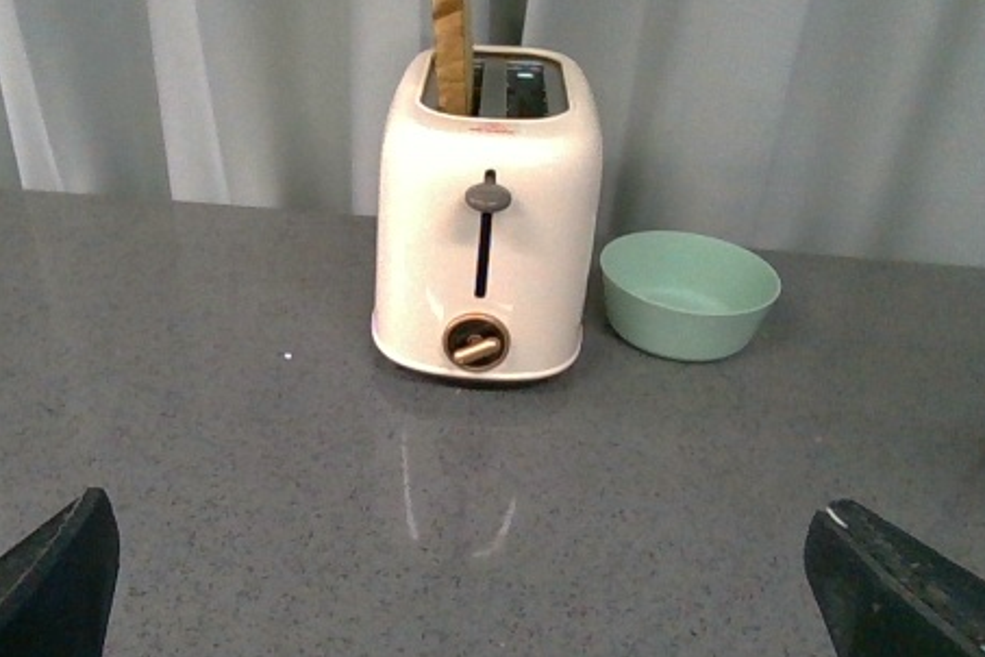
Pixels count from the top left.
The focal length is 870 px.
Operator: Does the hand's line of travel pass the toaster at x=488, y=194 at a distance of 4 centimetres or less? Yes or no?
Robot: No.
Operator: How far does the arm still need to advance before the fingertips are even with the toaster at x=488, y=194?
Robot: The approach depth from the fingertips to the toaster at x=488, y=194 is about 35 centimetres.
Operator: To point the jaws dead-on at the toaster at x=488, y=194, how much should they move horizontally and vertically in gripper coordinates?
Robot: In the gripper's own frame, pointing the fingers straight at the toaster at x=488, y=194 calls for a shift of 5 centimetres to the right and 9 centimetres down.
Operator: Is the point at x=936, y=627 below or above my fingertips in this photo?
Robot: The point at x=936, y=627 appears below the fingertips in the photo.
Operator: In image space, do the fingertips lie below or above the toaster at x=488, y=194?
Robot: The fingertips appear below the toaster at x=488, y=194 in the picture.
